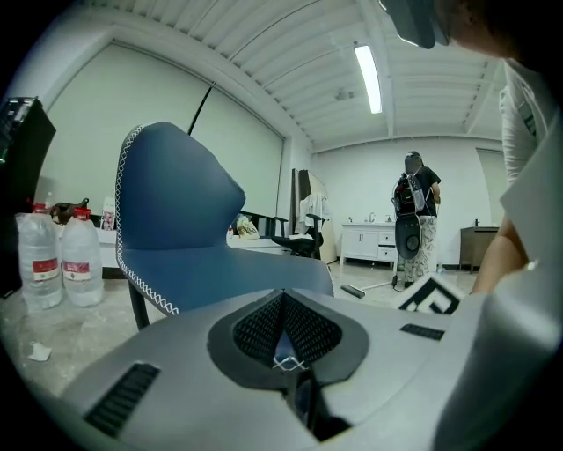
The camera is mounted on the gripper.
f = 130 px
Tell which is farther away: point (354,225) or point (193,153).
Answer: Point (354,225).
i need the depth for point (269,240)
In meters, please.
Answer: Roughly 2.11m.
How distant is point (269,240) from point (357,210)? In meters, please.
Answer: Roughly 2.05m.
Quick one: depth of point (370,137)? In meters, please.
Answer: Roughly 2.42m.
What's the distance from my viewpoint to point (307,129)? In meters, please.
Answer: Roughly 2.70m.
the depth at point (357,210)? In meters, please.
Answer: Roughly 2.71m.
